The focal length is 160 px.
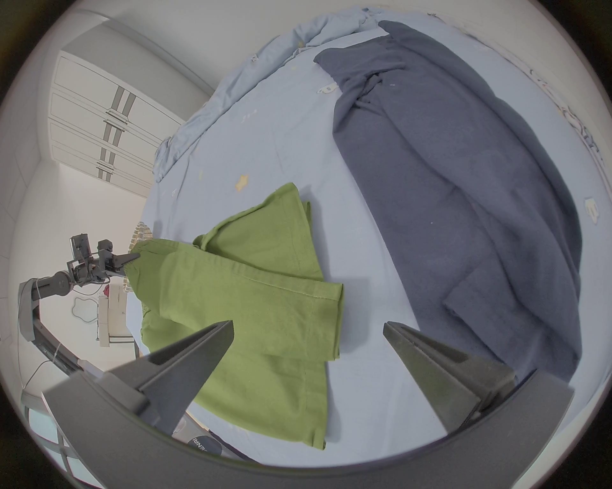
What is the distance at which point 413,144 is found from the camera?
12.8 cm

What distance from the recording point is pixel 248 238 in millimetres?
198

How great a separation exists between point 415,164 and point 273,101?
1.203 ft

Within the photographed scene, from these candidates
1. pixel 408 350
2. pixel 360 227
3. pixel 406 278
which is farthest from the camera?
pixel 360 227

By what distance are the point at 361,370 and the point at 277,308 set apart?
0.094 meters

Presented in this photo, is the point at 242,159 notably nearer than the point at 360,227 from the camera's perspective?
No

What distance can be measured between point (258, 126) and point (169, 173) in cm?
74.5

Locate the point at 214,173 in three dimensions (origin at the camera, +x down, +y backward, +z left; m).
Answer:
(-0.167, -0.338, 0.215)

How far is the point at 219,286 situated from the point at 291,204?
5.33 inches

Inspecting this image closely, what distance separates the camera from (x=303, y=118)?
0.771 ft

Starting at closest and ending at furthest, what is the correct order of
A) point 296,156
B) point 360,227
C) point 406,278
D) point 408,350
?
1. point 408,350
2. point 406,278
3. point 360,227
4. point 296,156

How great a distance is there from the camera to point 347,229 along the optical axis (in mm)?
155

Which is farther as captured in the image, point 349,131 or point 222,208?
point 222,208

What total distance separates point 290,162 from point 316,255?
5.59 inches

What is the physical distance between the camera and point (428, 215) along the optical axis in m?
0.113

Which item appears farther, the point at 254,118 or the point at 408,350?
the point at 254,118

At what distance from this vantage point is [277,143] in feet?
0.808

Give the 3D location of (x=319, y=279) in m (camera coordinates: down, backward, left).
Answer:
(0.032, -0.149, -0.013)

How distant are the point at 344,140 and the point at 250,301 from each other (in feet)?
0.709

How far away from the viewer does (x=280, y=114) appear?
0.273 m

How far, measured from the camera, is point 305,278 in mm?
156

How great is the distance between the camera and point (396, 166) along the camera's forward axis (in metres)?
0.138

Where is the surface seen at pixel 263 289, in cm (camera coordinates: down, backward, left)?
(4.6, -16.4, 4.4)
